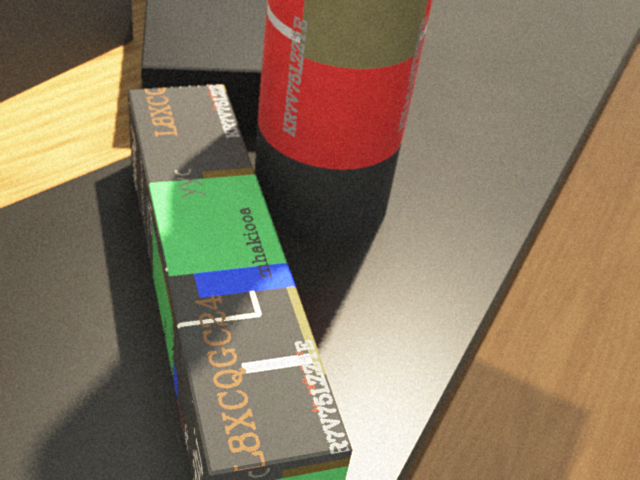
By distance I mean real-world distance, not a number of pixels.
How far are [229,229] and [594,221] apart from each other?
159.7cm

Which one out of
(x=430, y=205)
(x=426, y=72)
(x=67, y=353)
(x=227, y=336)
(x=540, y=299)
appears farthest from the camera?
(x=540, y=299)

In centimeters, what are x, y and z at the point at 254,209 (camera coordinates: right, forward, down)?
(-2.4, 31.0, -1.1)

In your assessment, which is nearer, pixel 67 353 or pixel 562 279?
pixel 67 353

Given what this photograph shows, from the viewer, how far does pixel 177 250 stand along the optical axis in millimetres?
290

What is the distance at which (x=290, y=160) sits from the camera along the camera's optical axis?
33.5 centimetres

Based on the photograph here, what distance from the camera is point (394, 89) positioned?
0.316m

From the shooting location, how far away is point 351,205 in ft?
1.138

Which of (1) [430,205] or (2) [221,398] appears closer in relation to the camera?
(2) [221,398]

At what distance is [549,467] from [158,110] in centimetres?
112.9

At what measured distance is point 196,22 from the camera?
410mm

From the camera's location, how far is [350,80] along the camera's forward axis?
1.002 feet

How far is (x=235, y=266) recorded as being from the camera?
28.7 centimetres

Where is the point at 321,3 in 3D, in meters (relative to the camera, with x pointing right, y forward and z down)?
(0.001, 0.288, -0.079)

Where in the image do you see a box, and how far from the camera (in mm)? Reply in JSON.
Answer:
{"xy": [228, 298], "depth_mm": 276}

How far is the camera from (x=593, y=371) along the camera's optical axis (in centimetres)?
147.3

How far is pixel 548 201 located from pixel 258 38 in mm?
156

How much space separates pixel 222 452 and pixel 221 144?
14.1 cm
